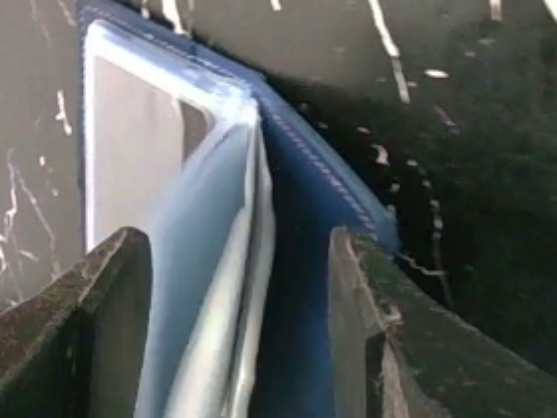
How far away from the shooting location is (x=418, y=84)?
17.9cm

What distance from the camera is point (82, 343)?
99 mm

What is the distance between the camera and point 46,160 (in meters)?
0.324

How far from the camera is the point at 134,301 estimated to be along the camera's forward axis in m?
0.135

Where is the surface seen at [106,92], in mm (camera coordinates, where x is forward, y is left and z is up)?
(256, 51, 35)

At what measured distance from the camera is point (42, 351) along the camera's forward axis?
90 mm

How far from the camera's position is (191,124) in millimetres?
228

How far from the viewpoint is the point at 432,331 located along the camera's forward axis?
0.097 meters

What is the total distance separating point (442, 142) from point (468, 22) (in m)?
0.026

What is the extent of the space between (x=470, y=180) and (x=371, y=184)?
28 millimetres

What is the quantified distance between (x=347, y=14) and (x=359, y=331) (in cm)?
10.5

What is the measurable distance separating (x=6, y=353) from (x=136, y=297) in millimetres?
49

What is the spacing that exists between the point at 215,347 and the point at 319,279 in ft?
0.103

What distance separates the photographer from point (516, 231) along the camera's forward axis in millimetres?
171

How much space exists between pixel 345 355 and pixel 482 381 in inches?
1.52

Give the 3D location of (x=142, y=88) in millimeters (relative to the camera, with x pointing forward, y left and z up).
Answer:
(241, 38, 34)

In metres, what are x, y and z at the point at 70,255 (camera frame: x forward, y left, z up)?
(0.332, 0.079, -0.017)

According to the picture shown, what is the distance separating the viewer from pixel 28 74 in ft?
1.042
